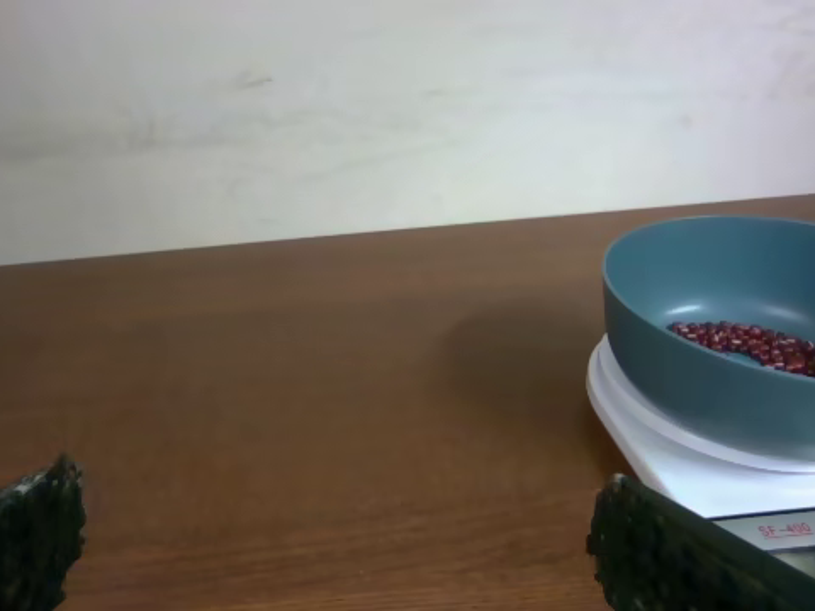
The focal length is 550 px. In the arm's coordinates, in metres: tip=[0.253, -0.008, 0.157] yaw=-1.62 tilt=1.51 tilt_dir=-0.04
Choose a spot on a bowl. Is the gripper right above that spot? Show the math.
Bowl: at (702, 391)
Going straight down, the gripper lands: below the image
Gap right in the image ≈ 0.152 m
Gap up in the image ≈ 0.130 m
Image right, in the arm's axes = (cos(yaw), sin(yaw)) = (cos(-1.62), sin(-1.62)) = (-0.049, -0.999)
Image up, in the arm's axes = (-sin(yaw), cos(yaw)) = (0.999, -0.049)
Move = gap right × image right + gap up × image up = 0.152 × (-0.049, -0.999) + 0.130 × (0.999, -0.049) = (0.122, -0.158) m
Goal = tip + move = (0.253, -0.008) + (0.122, -0.158) = (0.375, -0.166) m
Distance to move = √(0.122² + (-0.158)²) = 0.200 m
Lined up (within 0.02 m)? 0.200 ≥ 0.02, so no
